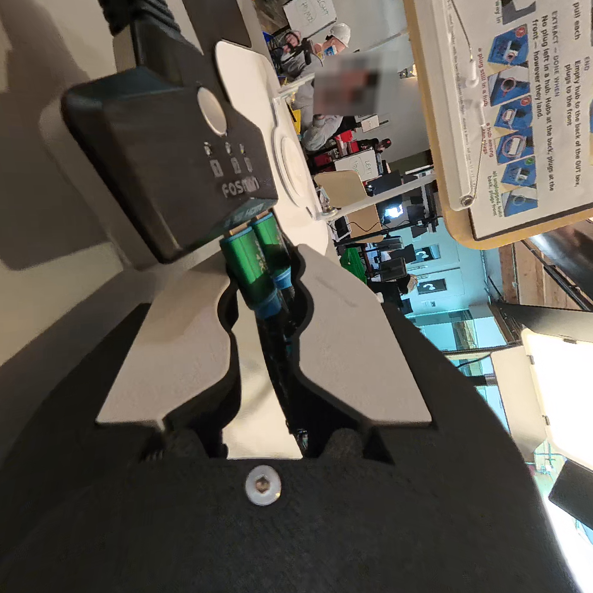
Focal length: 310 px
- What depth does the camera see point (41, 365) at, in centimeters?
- approx. 8.4 centimeters
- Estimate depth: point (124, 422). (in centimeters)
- approx. 6.3 centimeters
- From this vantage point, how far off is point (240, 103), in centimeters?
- approx. 23.3 centimeters
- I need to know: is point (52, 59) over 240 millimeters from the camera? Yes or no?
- no
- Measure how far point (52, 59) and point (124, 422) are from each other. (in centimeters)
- approx. 12.6 centimeters
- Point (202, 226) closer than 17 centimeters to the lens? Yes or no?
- yes
